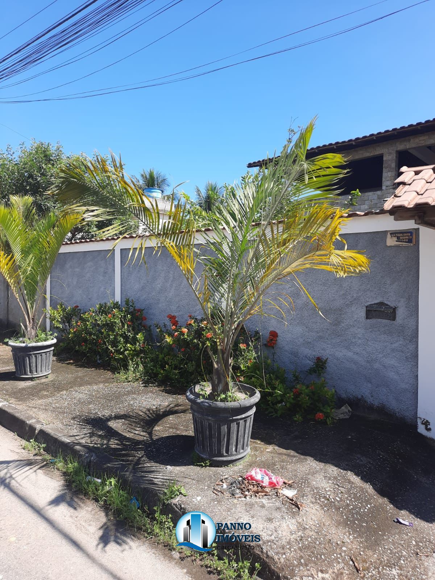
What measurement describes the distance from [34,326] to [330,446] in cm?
494

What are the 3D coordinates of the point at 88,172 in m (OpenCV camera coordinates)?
(-1.20, -1.09, 3.62)

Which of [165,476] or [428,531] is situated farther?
[165,476]

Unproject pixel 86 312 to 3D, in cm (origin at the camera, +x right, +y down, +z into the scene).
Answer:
(-266, 46, 791)

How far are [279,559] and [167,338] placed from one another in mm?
3981

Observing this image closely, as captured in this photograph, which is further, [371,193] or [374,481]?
[371,193]

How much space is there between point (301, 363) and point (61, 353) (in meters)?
5.42

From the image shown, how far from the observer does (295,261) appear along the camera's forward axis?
3.47 metres

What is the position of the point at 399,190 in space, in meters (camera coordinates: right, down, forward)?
(1.79, -0.98, 3.85)

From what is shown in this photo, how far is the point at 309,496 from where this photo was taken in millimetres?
3020

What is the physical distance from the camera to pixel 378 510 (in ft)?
9.68

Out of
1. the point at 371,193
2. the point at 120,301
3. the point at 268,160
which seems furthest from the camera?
the point at 371,193

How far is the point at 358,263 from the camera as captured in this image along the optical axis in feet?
11.6

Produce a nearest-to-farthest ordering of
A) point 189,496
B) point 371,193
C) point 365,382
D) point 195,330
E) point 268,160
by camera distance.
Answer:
point 189,496
point 268,160
point 365,382
point 195,330
point 371,193

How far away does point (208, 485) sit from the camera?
3150 mm

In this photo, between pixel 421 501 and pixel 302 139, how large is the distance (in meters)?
3.15

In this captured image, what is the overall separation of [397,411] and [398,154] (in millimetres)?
7587

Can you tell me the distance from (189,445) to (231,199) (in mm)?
2479

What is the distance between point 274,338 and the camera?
5422 mm

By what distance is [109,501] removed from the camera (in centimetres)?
305

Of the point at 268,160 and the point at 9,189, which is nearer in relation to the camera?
the point at 268,160

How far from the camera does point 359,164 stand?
1102 centimetres

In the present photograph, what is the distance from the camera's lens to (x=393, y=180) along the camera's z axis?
951cm
